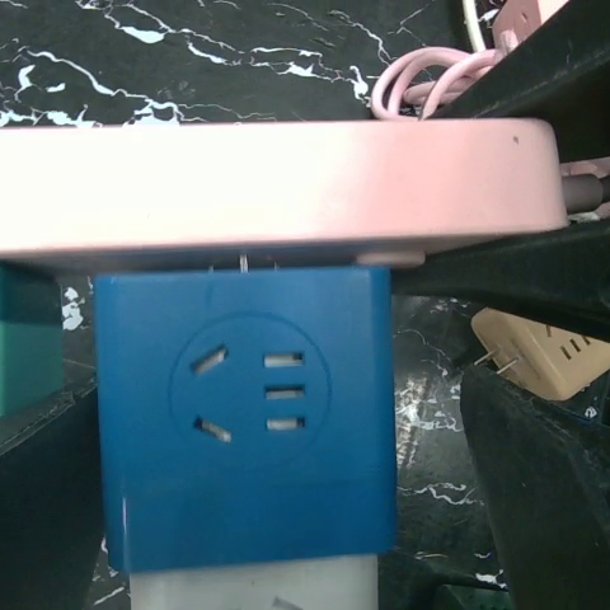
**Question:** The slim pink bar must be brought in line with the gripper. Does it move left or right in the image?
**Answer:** Right

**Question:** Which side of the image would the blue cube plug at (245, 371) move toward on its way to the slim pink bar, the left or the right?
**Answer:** Left

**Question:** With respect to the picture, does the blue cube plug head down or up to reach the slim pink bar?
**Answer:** Up

